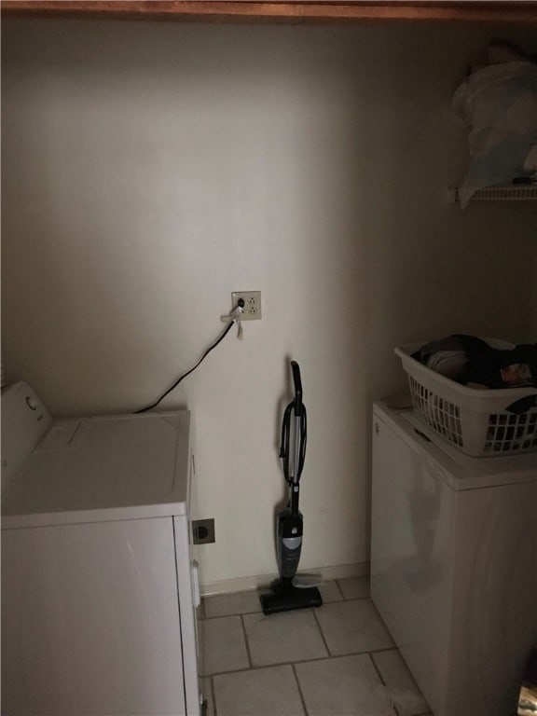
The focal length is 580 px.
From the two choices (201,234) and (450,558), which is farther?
(201,234)

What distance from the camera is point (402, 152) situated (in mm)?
1881

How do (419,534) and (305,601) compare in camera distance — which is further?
(305,601)

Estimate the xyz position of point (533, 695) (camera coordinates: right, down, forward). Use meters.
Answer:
(0.65, 0.83, 1.42)

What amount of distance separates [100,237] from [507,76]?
1.30 m

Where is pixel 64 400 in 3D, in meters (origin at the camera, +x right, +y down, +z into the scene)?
(-0.67, 0.14, 1.89)

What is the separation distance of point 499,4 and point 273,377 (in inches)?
48.9

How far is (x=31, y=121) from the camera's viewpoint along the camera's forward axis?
5.52 ft

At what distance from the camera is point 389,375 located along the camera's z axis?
2.06 meters

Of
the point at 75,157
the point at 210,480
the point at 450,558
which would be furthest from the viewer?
the point at 210,480

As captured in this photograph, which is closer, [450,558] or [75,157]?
[450,558]

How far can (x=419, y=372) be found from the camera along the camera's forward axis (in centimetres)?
162

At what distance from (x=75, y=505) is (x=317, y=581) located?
119cm

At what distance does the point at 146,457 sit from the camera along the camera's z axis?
1.55m

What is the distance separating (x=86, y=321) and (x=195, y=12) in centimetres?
103

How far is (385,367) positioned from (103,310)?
99cm

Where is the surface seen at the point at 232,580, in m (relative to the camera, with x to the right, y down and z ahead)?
(-0.13, 0.83, 2.14)

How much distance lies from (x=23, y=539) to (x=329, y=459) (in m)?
1.13

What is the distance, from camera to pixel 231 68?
1735mm

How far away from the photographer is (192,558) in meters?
1.48

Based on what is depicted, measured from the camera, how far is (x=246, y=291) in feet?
6.22

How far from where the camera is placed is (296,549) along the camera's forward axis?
2.01 metres

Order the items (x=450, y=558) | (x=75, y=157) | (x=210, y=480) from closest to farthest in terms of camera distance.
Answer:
1. (x=450, y=558)
2. (x=75, y=157)
3. (x=210, y=480)
